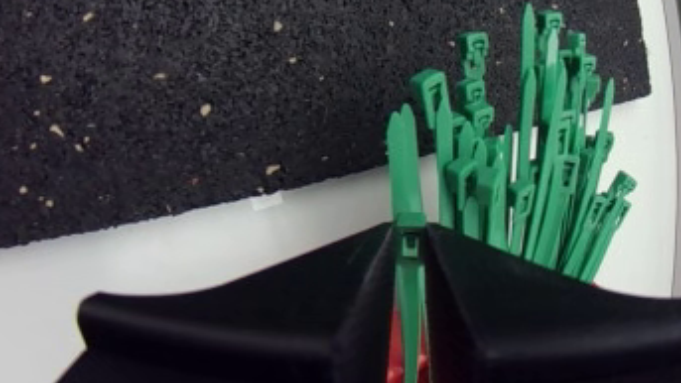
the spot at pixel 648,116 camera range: 0.325 metres
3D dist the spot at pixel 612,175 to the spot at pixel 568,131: 0.214 metres
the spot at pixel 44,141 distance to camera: 0.152 metres
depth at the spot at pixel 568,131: 0.142 metres
